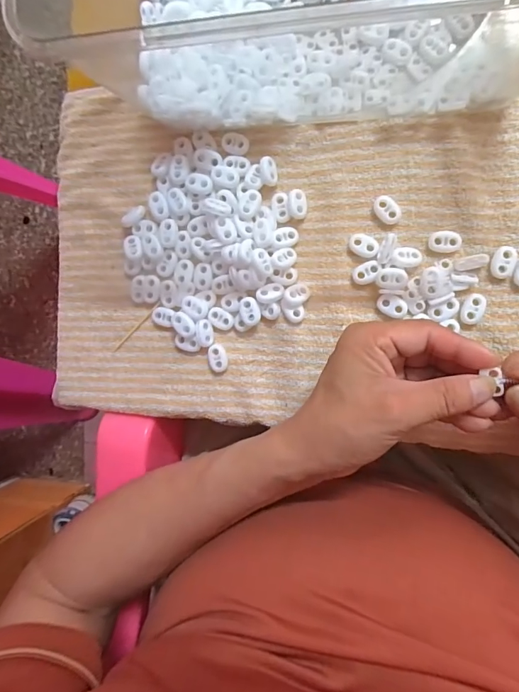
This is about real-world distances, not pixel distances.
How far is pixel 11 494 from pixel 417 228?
0.863m

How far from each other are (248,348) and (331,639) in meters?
0.198

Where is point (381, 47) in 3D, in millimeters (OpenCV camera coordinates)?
(89, -217, 300)

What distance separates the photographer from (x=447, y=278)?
29.4 cm

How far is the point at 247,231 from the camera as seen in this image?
322mm

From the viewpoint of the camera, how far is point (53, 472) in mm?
952

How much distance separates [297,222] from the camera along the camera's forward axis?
323 mm

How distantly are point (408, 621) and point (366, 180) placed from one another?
28.9cm

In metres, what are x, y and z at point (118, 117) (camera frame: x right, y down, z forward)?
(-0.115, -0.188, 0.346)

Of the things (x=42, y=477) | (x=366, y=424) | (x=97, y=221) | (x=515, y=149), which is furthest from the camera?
(x=42, y=477)

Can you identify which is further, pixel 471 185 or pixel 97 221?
pixel 97 221

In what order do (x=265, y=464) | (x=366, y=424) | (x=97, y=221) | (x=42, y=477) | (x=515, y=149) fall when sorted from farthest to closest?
(x=42, y=477), (x=97, y=221), (x=515, y=149), (x=265, y=464), (x=366, y=424)

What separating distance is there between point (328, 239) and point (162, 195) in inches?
5.35

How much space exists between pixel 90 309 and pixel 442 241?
287mm

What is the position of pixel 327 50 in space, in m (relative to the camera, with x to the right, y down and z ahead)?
(0.051, -0.221, 0.311)

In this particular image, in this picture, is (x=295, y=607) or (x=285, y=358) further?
(x=285, y=358)

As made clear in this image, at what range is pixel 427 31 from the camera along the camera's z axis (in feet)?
0.968

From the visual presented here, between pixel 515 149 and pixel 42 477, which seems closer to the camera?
pixel 515 149

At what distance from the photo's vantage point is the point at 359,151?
31.3 cm

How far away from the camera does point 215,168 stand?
325 millimetres

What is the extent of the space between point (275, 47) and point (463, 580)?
382 mm

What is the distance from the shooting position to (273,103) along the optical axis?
0.309 meters

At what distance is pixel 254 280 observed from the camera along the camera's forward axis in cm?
31.9
